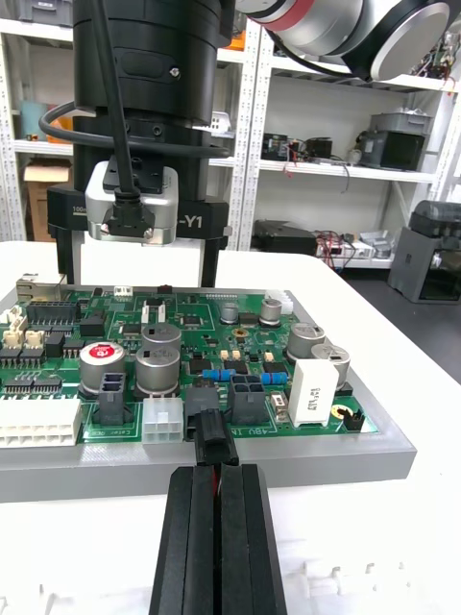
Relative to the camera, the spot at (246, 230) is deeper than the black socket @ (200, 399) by 237.6 cm.
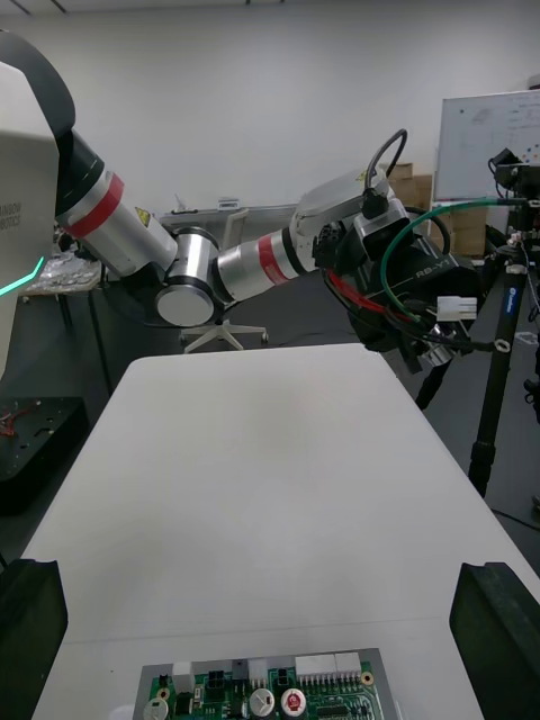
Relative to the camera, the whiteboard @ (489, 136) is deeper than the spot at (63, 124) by 353.0 cm.
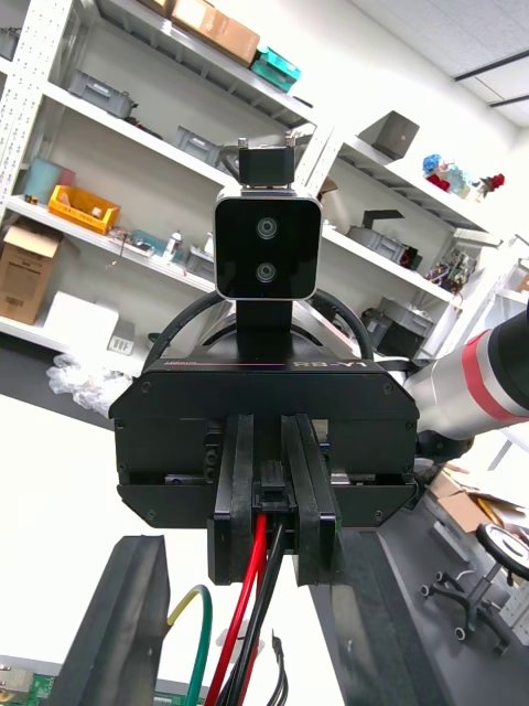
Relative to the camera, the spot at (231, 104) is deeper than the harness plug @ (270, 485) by 230.7 cm.
